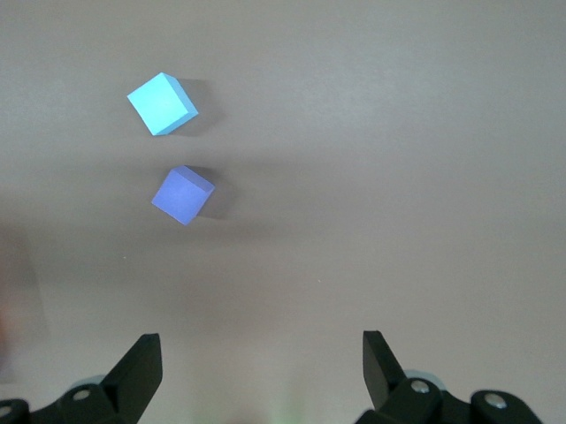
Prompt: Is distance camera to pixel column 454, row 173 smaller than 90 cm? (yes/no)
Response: Yes

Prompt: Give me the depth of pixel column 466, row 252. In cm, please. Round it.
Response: Around 56 cm

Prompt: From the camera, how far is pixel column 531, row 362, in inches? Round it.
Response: Around 24 in

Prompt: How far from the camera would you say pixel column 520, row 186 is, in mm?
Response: Around 533 mm

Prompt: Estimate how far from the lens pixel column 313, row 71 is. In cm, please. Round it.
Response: Around 50 cm

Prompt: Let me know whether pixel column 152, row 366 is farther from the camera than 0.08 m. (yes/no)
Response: Yes

